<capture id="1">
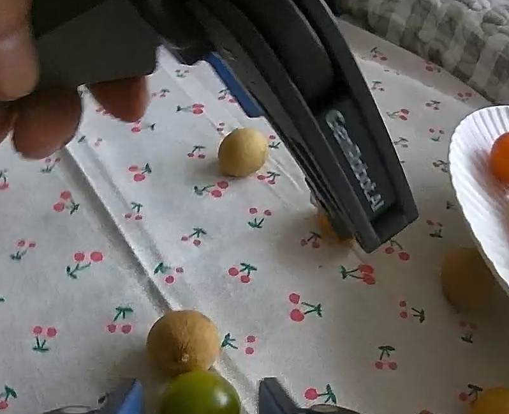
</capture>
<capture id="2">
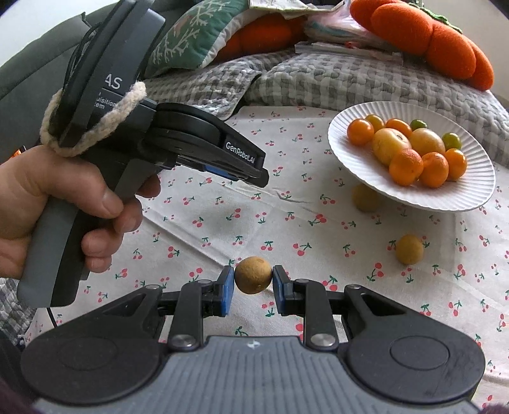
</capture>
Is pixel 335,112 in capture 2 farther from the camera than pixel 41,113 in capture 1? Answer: yes
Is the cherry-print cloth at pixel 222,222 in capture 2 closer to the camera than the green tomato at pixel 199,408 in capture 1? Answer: no
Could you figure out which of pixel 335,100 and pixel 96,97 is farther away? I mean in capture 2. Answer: pixel 335,100
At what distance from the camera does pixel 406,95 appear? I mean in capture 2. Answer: 27.2 cm
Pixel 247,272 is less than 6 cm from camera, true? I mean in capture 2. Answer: no
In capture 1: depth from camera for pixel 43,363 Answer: 16.7 cm
